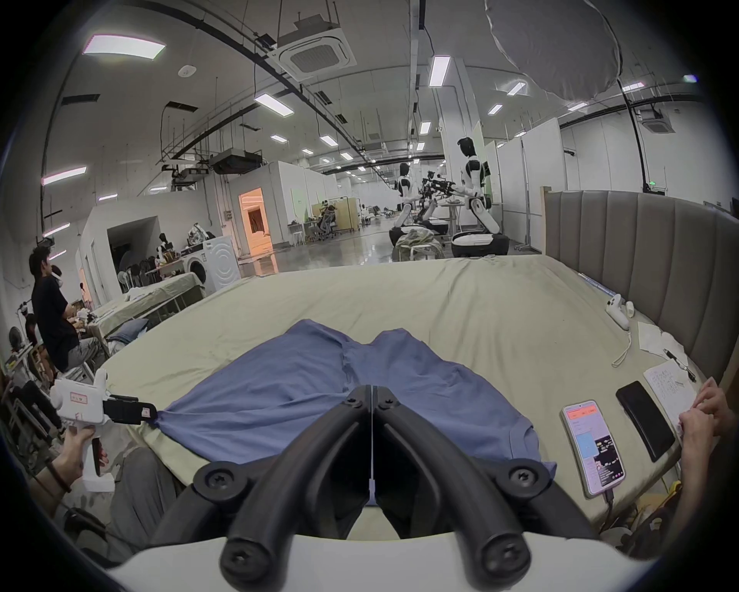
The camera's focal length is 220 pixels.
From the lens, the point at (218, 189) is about 6.050 m away.
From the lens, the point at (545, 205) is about 0.844 m away.
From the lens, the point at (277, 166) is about 6.257 m away.
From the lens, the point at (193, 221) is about 5.648 m away.
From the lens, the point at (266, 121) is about 5.875 m away.
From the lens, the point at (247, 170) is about 6.156 m away.
